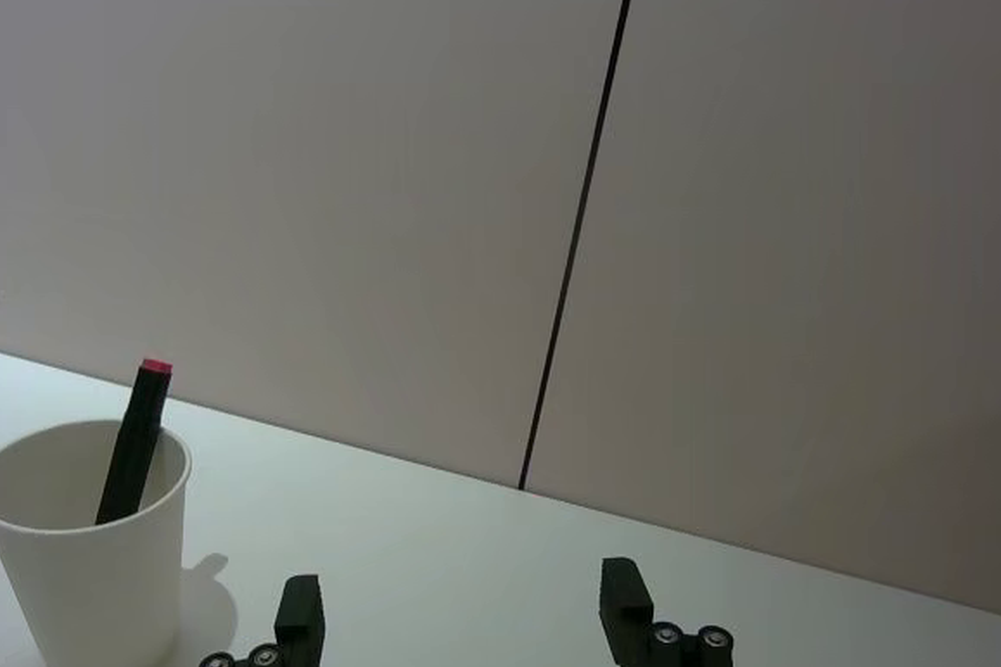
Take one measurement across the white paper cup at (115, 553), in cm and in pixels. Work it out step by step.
True span ~ 12.8 cm
Edge pixels: (56, 428), (164, 656)
Span in the image = sqrt((164 - 56)**2 + (656 - 428)**2) = 252 px
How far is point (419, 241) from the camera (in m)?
0.460
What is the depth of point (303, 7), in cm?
41.2
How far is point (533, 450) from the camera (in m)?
0.509
